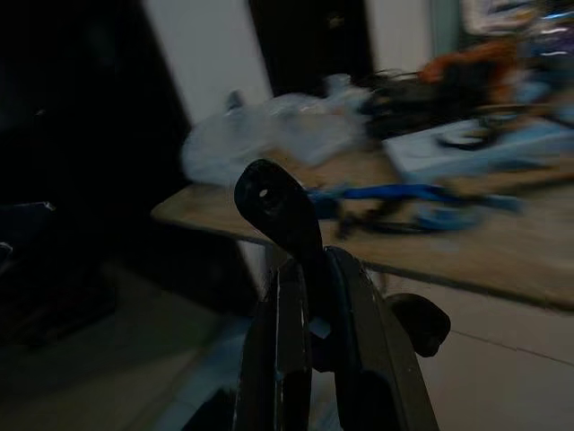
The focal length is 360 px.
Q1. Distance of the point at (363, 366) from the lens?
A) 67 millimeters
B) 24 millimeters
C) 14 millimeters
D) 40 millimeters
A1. A)

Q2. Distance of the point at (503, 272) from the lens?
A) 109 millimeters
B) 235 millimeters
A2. B)

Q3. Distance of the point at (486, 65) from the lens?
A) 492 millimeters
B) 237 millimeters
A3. A)

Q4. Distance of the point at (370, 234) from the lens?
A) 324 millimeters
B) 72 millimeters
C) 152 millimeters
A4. A)

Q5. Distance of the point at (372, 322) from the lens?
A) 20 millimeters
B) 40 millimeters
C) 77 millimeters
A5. C)

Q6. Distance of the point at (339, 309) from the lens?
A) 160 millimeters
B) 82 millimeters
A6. B)

